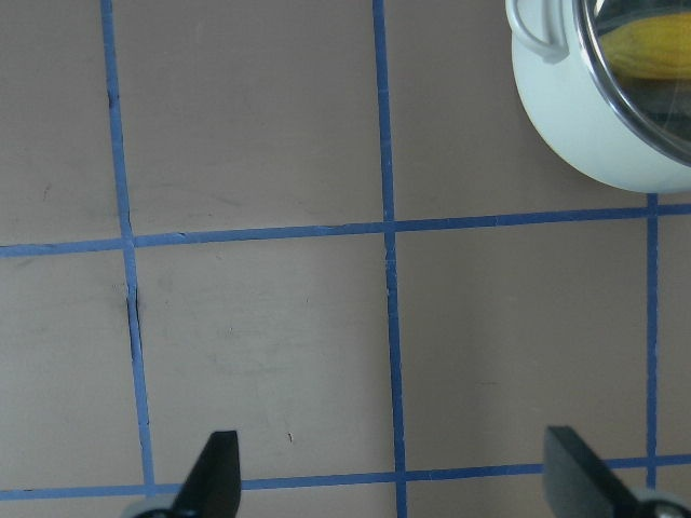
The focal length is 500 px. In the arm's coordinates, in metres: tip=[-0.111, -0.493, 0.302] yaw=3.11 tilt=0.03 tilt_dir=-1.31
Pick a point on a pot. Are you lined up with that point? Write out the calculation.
Pot: pixel (603, 78)
Spot straight below the gripper: (365, 299)
Gap right in the picture ≈ 0.147 m
Gap up in the picture ≈ 0.159 m
Picture right, in the arm's axes = (cos(yaw), sin(yaw)) = (cos(3.11), sin(3.11)) = (-1.000, 0.032)
Picture up, in the arm's axes = (-sin(yaw), cos(yaw)) = (-0.032, -1.000)
Move = gap right × picture right + gap up × picture up = 0.147 × (-1.000, 0.032) + 0.159 × (-0.032, -1.000) = (-0.152, -0.154) m
Target = tip + move = (-0.111, -0.493) + (-0.152, -0.154) = (-0.263, -0.647) m
Distance to move = √((-0.152)² + (-0.154)²) = 0.216 m
Lined up (within 0.02 m)? 0.216 ≥ 0.02, so no
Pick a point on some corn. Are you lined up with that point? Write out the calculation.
Corn: pixel (649, 48)
Spot straight below the gripper: (365, 299)
Gap right in the picture ≈ 0.202 m
Gap up in the picture ≈ 0.192 m
Picture right, in the arm's axes = (cos(yaw), sin(yaw)) = (cos(3.11), sin(3.11)) = (-1.000, 0.032)
Picture up, in the arm's axes = (-sin(yaw), cos(yaw)) = (-0.032, -1.000)
Move = gap right × picture right + gap up × picture up = 0.202 × (-1.000, 0.032) + 0.192 × (-0.032, -1.000) = (-0.208, -0.186) m
Target = tip + move = (-0.111, -0.493) + (-0.208, -0.186) = (-0.319, -0.679) m
Distance to move = √((-0.208)² + (-0.186)²) = 0.279 m
Lined up (within 0.02 m)? 0.279 ≥ 0.02, so no
